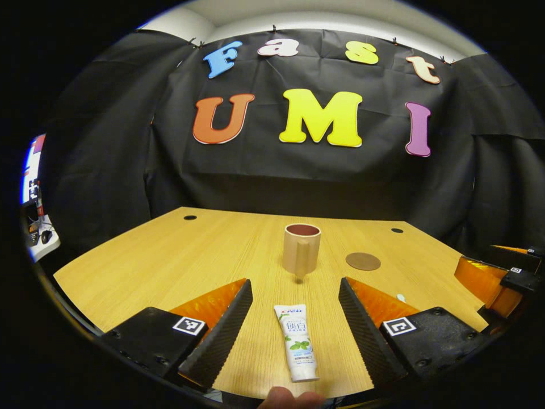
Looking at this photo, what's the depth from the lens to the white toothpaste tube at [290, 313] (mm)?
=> 211 millimetres.
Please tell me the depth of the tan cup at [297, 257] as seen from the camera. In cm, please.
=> 30.7 centimetres.
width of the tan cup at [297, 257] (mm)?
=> 66 millimetres.
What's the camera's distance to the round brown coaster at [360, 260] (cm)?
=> 39.6 centimetres.
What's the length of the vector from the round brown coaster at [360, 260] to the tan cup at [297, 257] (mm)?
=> 177 millimetres.
